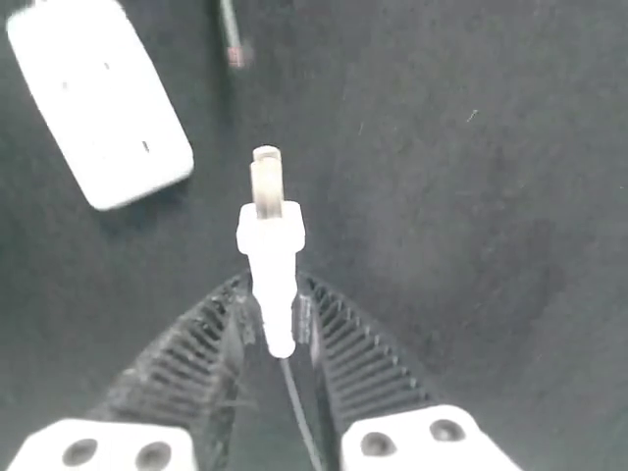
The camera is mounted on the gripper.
1. What's the camera-distance offset of the spot at (616, 422) beyond the spot at (32, 115), in cm? No need to be exact. Leave out the unit.
5
2. Work out which of the spot at (369, 200) and the spot at (540, 408) is closer to the camera.
spot at (369, 200)
3. If I'm looking through this camera, how far away is the spot at (594, 83), in cm? No need to be exact. Leave out the unit.
15
